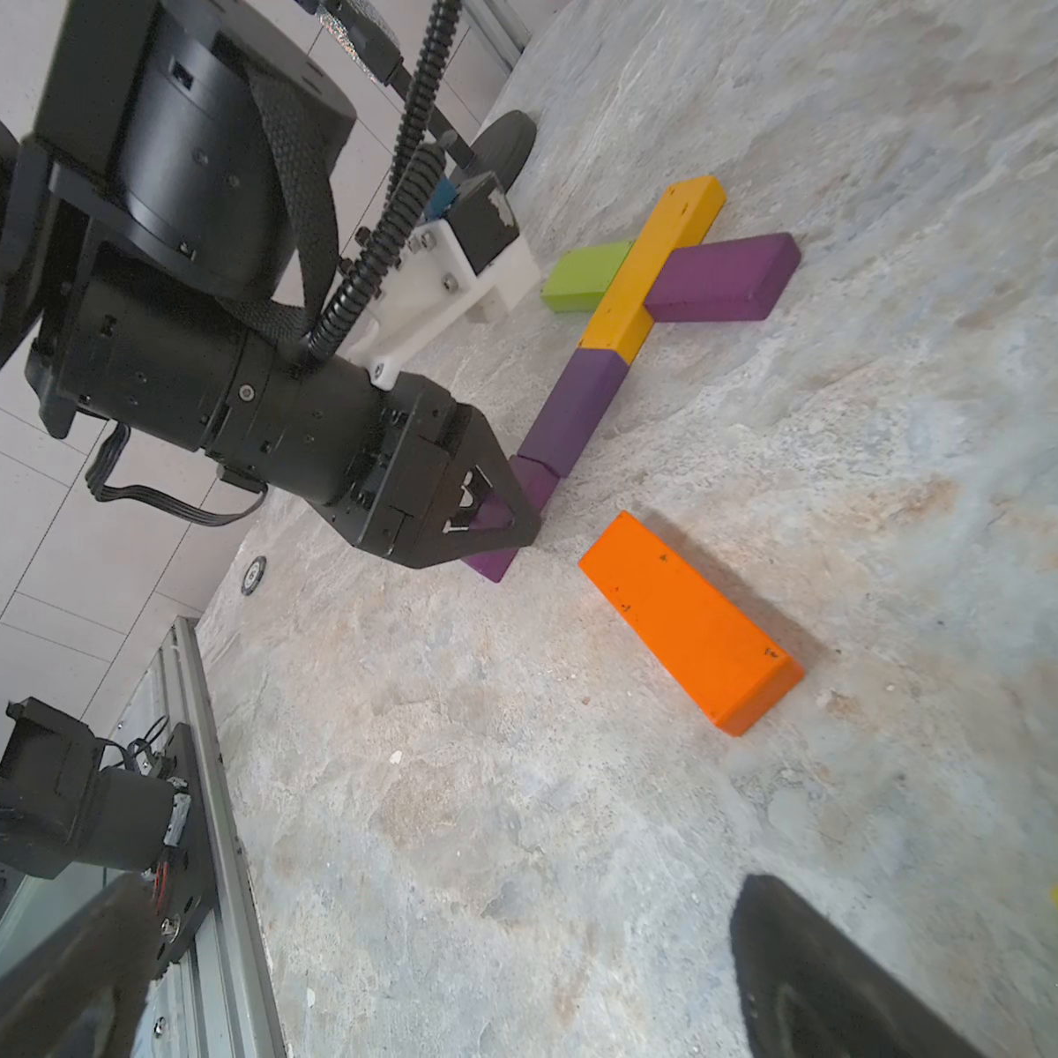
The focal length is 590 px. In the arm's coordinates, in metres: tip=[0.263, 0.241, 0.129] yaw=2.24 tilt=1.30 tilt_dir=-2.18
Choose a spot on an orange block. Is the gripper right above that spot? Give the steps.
Orange block: pixel (725, 659)
Spot straight below the gripper: (765, 985)
Offset right in the picture ≈ 0.022 m, after correcting for the viewing angle (in raw pixels, the point is left of the landing spot)
Offset up in the picture ≈ 0.077 m
Picture right, in the arm's axes = (cos(yaw), sin(yaw)) = (cos(2.24), sin(2.24)) = (-0.620, 0.784)
Picture up, in the arm's axes = (-sin(yaw), cos(yaw)) = (-0.784, -0.620)
Move = offset right × picture right + offset up × picture up = 0.022 × (-0.620, 0.784) + 0.077 × (-0.784, -0.620) = (-0.074, -0.030) m
Target = tip + move = (0.263, 0.241) + (-0.074, -0.030) = (0.189, 0.211) m
Distance to move = √((-0.074)² + (-0.030)²) = 0.080 m
Lined up (within 0.02 m)? 0.080 ≥ 0.02, so no
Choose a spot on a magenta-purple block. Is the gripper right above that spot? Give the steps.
Magenta-purple block: pixel (536, 479)
Spot straight below the gripper: (765, 985)
Offset right in the picture ≈ -0.037 m
Offset up in the picture ≈ 0.199 m
Picture right, in the arm's axes = (cos(yaw), sin(yaw)) = (cos(2.24), sin(2.24)) = (-0.620, 0.784)
Picture up, in the arm's axes = (-sin(yaw), cos(yaw)) = (-0.784, -0.620)
Move = offset right × picture right + offset up × picture up = -0.037 × (-0.620, 0.784) + 0.199 × (-0.784, -0.620) = (-0.133, -0.152) m
Target = tip + move = (0.263, 0.241) + (-0.133, -0.152) = (0.130, 0.089) m
Distance to move = √((-0.133)² + (-0.152)²) = 0.202 m
Lined up (within 0.02 m)? 0.202 ≥ 0.02, so no
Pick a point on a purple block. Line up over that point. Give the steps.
Purple block: pixel (718, 280)
Spot straight below the gripper: (765, 985)
Offset right in the picture ≈ 0.071 m, after correcting for the viewing angle (in raw pixels, the point is left of the landing spot)
Offset up in the picture ≈ 0.232 m
Picture right, in the arm's axes = (cos(yaw), sin(yaw)) = (cos(2.24), sin(2.24)) = (-0.620, 0.784)
Picture up, in the arm's axes = (-sin(yaw), cos(yaw)) = (-0.784, -0.620)
Move = offset right × picture right + offset up × picture up = 0.071 × (-0.620, 0.784) + 0.232 × (-0.784, -0.620) = (-0.226, -0.088) m
Target = tip + move = (0.263, 0.241) + (-0.226, -0.088) = (0.037, 0.153) m
Distance to move = √((-0.226)² + (-0.088)²) = 0.243 m
Lined up before moving (within 0.02 m)? 0.243 ≥ 0.02, so no
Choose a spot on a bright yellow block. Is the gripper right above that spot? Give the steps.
Bright yellow block: pixel (689, 207)
Spot straight below the gripper: (765, 985)
Offset right in the picture ≈ 0.076 m, after correcting for the viewing angle (in raw pixels, the point is left of the landing spot)
Offset up in the picture ≈ 0.292 m
Picture right, in the arm's axes = (cos(yaw), sin(yaw)) = (cos(2.24), sin(2.24)) = (-0.620, 0.784)
Picture up, in the arm's axes = (-sin(yaw), cos(yaw)) = (-0.784, -0.620)
Move = offset right × picture right + offset up × picture up = 0.076 × (-0.620, 0.784) + 0.292 × (-0.784, -0.620) = (-0.276, -0.121) m
Target = tip + move = (0.263, 0.241) + (-0.276, -0.121) = (-0.013, 0.120) m
Distance to move = √((-0.276)² + (-0.121)²) = 0.301 m
Lined up (within 0.02 m)? 0.301 ≥ 0.02, so no
